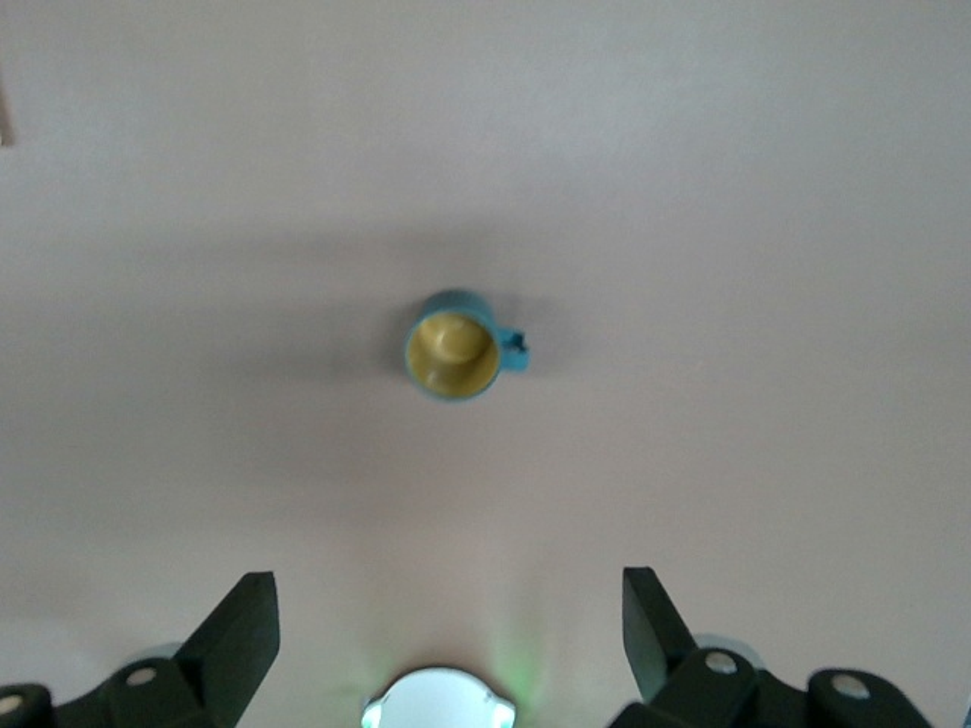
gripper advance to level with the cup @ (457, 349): 41.5 cm
